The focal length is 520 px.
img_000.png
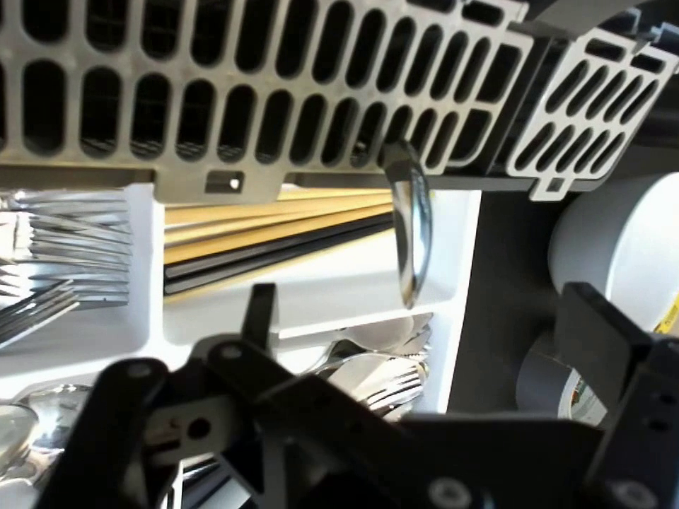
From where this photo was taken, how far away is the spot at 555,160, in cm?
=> 25.0 cm
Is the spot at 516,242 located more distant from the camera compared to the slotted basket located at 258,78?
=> Yes
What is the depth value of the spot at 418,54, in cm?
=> 17.6 cm
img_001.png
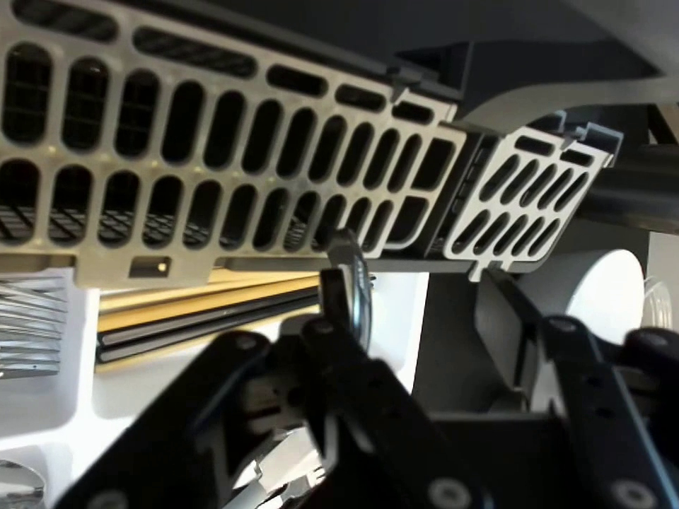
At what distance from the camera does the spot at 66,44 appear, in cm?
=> 11.6 cm
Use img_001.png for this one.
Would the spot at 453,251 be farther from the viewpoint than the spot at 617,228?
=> No
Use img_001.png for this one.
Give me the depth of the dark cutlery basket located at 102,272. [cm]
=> 14.9 cm
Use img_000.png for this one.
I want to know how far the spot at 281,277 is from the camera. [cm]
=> 33.7 cm
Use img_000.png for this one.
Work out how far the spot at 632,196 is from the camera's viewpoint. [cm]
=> 45.0 cm
